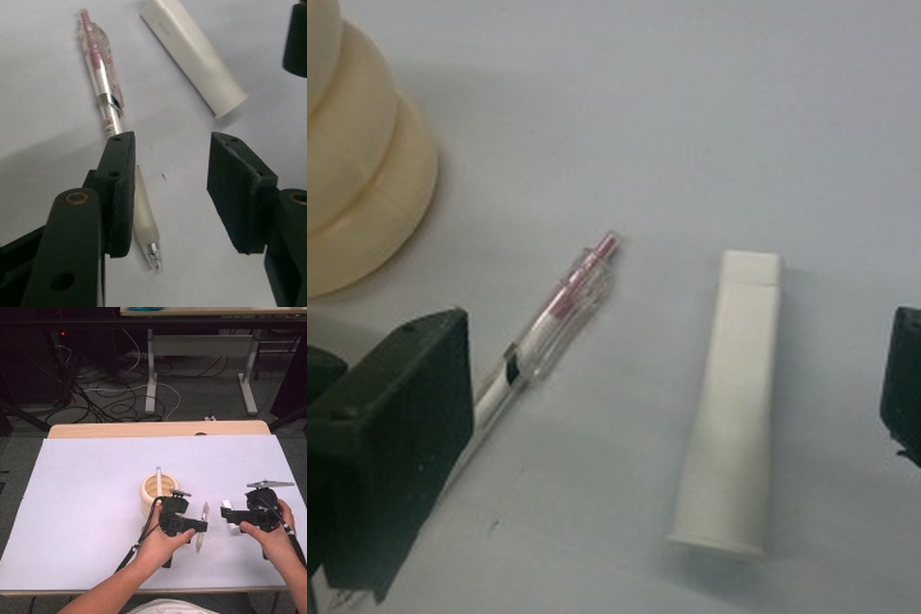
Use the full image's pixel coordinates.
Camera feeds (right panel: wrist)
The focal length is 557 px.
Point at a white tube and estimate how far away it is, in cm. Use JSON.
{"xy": [737, 395], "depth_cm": 15.3}
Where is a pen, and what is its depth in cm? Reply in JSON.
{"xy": [556, 318], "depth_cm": 19.1}
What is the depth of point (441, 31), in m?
0.284
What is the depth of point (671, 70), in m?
0.239
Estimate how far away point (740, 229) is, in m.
0.199
